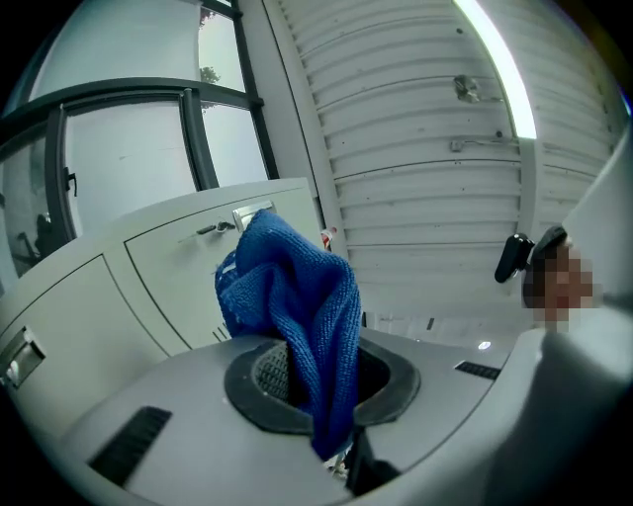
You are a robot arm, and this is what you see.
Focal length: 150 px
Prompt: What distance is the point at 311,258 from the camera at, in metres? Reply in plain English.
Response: About 0.09 m.

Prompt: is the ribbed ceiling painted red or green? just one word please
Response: neither

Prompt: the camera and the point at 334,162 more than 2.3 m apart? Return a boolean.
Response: false

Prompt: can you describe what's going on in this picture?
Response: a crumpled piece of fabric is held upright by a dark gripper in the middle of a wide-angle view. pale cabinets and dark-framed windows are on the left, with a ribbed white ceiling and a bright strip light above. a person with a blurred-out face is off to the right.

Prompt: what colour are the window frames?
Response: black or dark grey

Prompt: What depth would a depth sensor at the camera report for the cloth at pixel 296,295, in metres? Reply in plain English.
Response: Somewhere near 0.09 m.

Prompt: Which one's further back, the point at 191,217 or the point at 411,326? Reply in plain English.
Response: The point at 411,326 is the more distant one.

